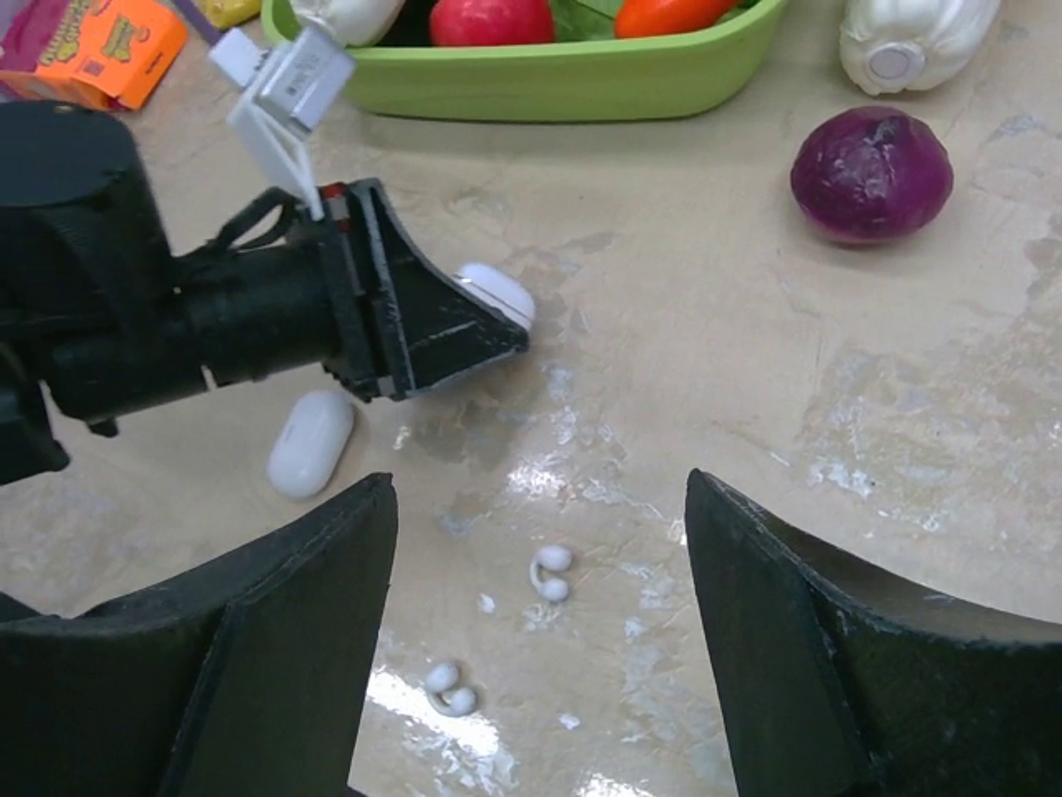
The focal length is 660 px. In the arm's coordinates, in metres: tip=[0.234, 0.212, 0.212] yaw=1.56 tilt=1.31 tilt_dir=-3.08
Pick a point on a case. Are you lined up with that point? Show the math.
Case: at (501, 291)
Where the gripper would land if lowered straight down: (646, 602)
Gap right in the image ≈ -0.066 m
Gap up in the image ≈ 0.165 m
Image right, in the arm's axes = (cos(yaw), sin(yaw)) = (cos(1.56), sin(1.56)) = (0.011, 1.000)
Image up, in the arm's axes = (-sin(yaw), cos(yaw)) = (-1.000, 0.011)
Move = gap right × image right + gap up × image up = -0.066 × (0.011, 1.000) + 0.165 × (-1.000, 0.011) = (-0.166, -0.064) m
New position = tip + move = (0.234, 0.212) + (-0.166, -0.064) = (0.068, 0.148) m
Distance to move = √((-0.166)² + (-0.064)²) = 0.178 m
Lined up (within 0.02 m)? 0.178 ≥ 0.02, so no
